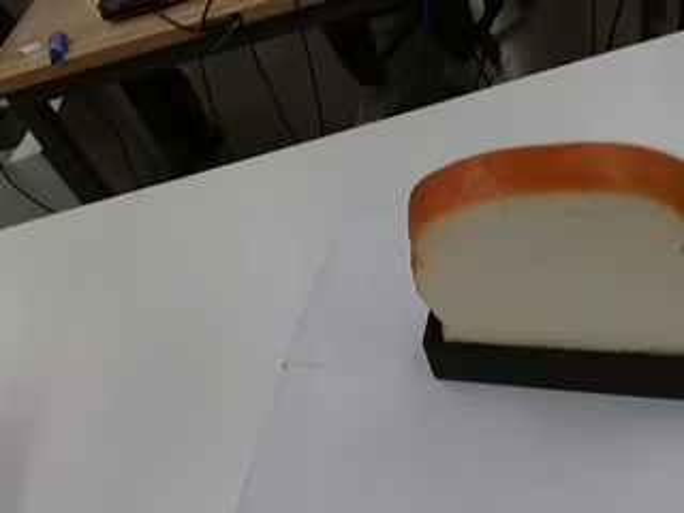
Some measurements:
Prompt: nearer the camera? the surface at <54, 92> or the surface at <11, 165>
Response: The surface at <54, 92>.

Prompt: Give the 3D distance separating the surface at <110, 56> and the surface at <261, 35>. Roughly is fine.
Response: Approximately 25 centimetres.

Prompt: What's the 3D distance the surface at <137, 48> to the surface at <54, 92>? Roughly is fine.
Response: Approximately 19 centimetres.

Prompt: Taking depth into account, what's the distance between the surface at <84, 58> and the surface at <11, 165>? Roughly is fine.
Response: Approximately 46 centimetres.

